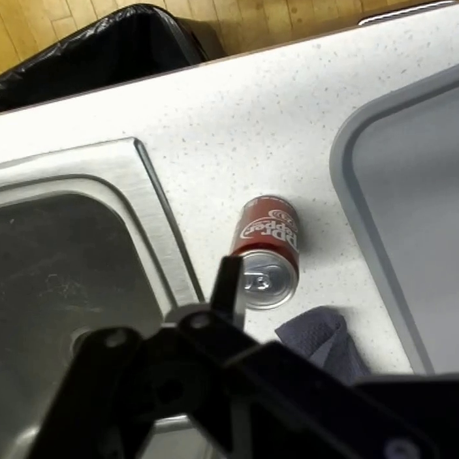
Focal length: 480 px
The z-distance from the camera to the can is 352 millimeters.
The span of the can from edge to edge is 52 millimeters.
